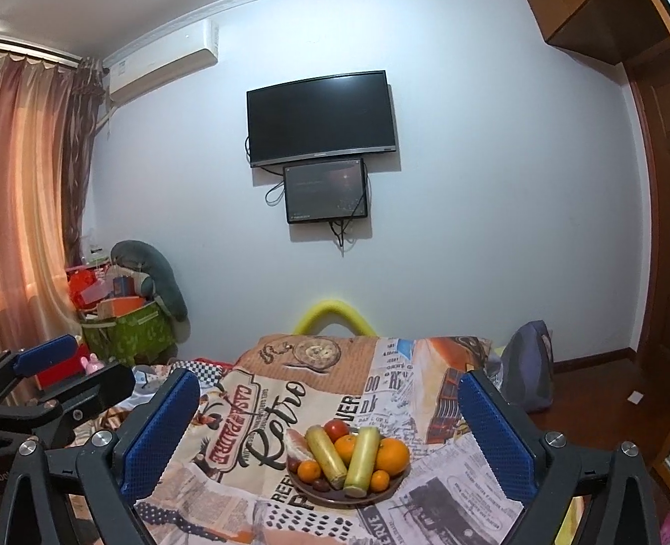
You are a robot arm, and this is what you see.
(1) For this image, determine the depth of pixel (177, 296). Answer in metres. No need to be exact.
Solution: Approximately 1.6m
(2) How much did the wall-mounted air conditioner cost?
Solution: Can't tell from the photo.
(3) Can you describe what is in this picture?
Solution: A robot gripper with blue pads faces a bowl of fruit on a newspaper-print cloth, in a room with a screen on the wall, an air conditioner and orange curtains.
(4) How far away from the viewer does pixel (261, 75) sit? Answer in metres. No need to be exact.
Solution: Approximately 1.4m
(5) Tell me by how much pixel (99, 195) is farther from the camera than the big orange at pixel (392, 455). Answer in metres. No need to be exact.
Solution: Approximately 1.3m
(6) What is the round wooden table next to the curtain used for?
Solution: There's no round wooden table visible by the curtain.
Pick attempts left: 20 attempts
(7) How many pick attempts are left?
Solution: 20 attempts
